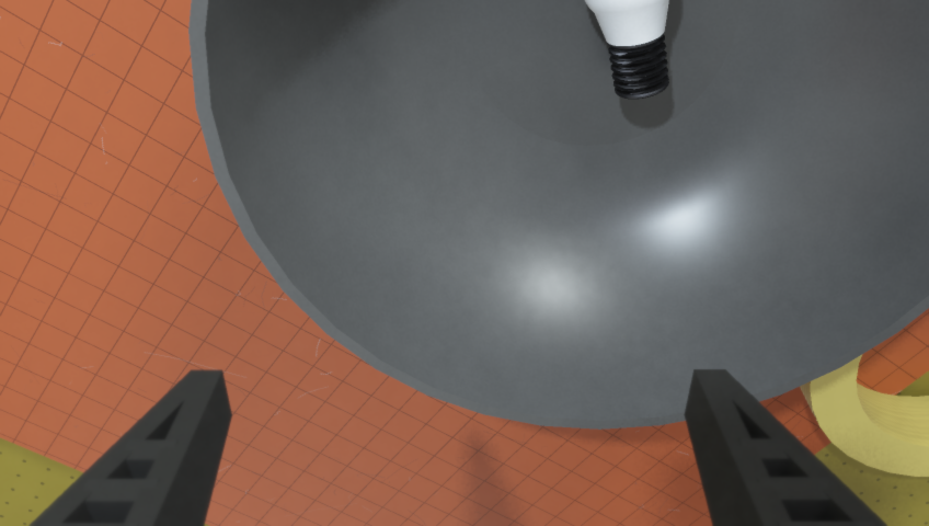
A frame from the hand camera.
Q: Tell me whether point <812, 350> sits left of the fingers.
A: No
Q: Which of the two, point <884, 141> or point <813, 437>, is closer to the fingers of the gripper? Answer in a sentence.
A: Out of point <884, 141> and point <813, 437>, the TCP is closer to point <884, 141>.
Q: Still short of the bulb after the jaws advance 7 inches straight ahead?
A: No
Q: In this image, how far are the gripper's fingertips from the bowl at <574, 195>, in inches? Tell me briefly.
A: Distance from the fingertips to the bowl: 5 inches.
Q: To center the gripper on the bulb, go left or right? Answer in a sentence.
A: Horizontally, the bulb is offset from the gripper to the right.
